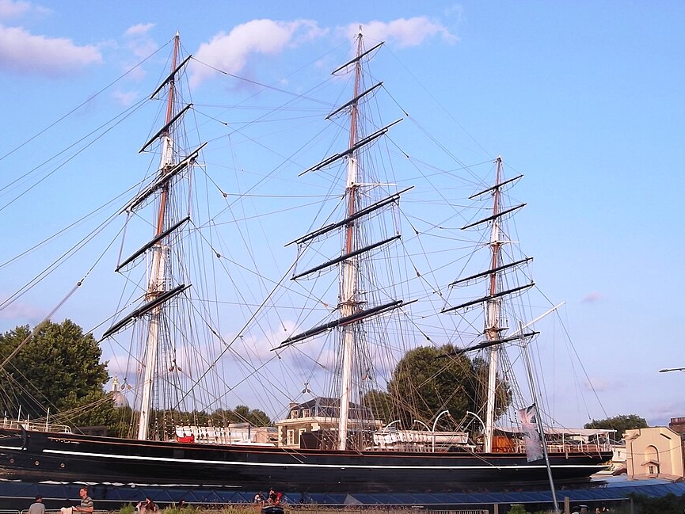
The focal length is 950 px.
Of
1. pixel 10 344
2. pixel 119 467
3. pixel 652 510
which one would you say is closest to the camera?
pixel 652 510

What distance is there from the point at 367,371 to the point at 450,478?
825cm

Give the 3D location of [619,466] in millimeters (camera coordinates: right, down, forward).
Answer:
(23216, 17522, 79640)

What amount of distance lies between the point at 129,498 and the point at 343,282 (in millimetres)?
20427

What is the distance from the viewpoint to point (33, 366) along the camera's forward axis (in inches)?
2558

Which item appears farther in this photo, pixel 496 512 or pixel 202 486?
pixel 202 486

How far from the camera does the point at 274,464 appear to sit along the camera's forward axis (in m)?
49.7

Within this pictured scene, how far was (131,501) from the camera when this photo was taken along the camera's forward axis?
42.8m

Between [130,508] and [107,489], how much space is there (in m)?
15.9

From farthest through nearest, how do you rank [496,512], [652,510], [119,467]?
[119,467] → [652,510] → [496,512]

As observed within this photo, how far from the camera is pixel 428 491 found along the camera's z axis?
2246 inches

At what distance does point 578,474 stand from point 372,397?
53.3 feet

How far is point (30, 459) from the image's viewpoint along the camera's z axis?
137 ft

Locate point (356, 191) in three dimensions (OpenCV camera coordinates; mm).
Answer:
(899, -4152, 60354)

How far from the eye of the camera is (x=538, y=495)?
197 feet

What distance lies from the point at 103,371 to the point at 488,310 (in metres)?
28.9

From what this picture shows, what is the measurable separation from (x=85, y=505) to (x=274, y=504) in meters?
5.17

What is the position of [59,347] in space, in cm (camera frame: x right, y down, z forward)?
(-1989, 636, 6652)

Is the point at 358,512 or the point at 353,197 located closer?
the point at 358,512

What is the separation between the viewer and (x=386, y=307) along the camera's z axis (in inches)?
2198

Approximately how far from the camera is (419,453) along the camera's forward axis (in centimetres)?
5603

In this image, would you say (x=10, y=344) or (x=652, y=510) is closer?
(x=652, y=510)

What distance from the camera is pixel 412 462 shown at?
182 ft
